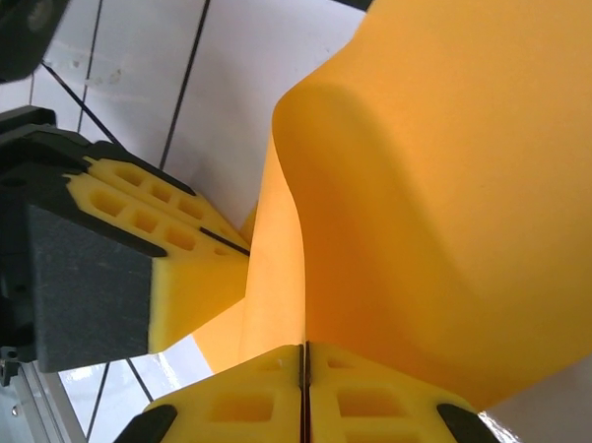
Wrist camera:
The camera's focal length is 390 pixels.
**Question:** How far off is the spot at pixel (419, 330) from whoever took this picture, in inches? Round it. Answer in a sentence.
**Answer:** Along the camera's viewing axis, the spot at pixel (419, 330) is 4 inches out.

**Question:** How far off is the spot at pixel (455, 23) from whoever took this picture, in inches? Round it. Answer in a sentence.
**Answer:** Along the camera's viewing axis, the spot at pixel (455, 23) is 4 inches out.

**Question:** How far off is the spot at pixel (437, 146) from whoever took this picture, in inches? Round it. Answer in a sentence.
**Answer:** Along the camera's viewing axis, the spot at pixel (437, 146) is 4 inches out.

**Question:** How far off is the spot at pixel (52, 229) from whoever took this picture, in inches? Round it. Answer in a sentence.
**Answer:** Along the camera's viewing axis, the spot at pixel (52, 229) is 4 inches out.

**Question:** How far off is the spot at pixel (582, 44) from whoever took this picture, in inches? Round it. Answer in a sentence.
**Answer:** Along the camera's viewing axis, the spot at pixel (582, 44) is 3 inches out.

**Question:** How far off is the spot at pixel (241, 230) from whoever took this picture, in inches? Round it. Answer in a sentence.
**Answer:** Along the camera's viewing axis, the spot at pixel (241, 230) is 6 inches out.

